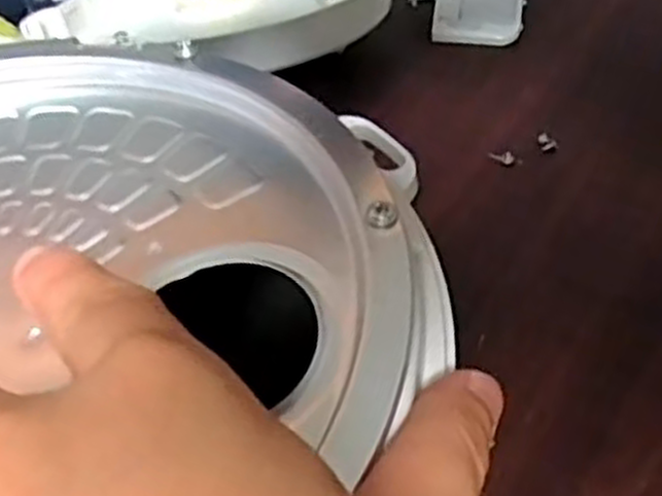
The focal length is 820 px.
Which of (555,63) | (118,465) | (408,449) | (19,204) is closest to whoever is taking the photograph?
(118,465)

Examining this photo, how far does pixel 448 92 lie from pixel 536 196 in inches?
3.99

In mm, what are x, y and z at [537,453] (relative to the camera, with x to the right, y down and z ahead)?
(89, 88, 351)

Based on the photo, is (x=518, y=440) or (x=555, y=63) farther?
(x=555, y=63)

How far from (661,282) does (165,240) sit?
11.66 inches

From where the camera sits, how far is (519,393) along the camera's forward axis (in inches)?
14.62

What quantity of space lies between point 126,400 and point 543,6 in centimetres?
51.9

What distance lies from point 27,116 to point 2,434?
14.0 centimetres

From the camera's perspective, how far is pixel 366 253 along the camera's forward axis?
0.180 m

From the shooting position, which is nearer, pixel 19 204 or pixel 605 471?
pixel 19 204

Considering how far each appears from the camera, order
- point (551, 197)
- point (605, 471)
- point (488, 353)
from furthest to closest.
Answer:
point (551, 197) > point (488, 353) > point (605, 471)

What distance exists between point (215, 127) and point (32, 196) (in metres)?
0.046

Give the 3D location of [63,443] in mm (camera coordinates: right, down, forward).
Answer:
(-32, 24, 110)

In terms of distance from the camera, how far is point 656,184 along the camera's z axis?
0.455 m

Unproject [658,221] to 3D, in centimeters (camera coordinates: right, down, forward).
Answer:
(18.2, -1.4, 43.5)

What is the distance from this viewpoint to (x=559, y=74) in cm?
52.0

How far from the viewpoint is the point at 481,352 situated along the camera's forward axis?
387 millimetres

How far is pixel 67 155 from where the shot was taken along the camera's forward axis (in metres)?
0.222

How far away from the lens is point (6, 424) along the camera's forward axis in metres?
0.115

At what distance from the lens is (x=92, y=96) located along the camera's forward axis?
0.767 ft

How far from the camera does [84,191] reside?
21.3cm

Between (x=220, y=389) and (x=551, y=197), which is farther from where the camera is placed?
(x=551, y=197)

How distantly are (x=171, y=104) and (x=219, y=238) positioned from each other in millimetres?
51
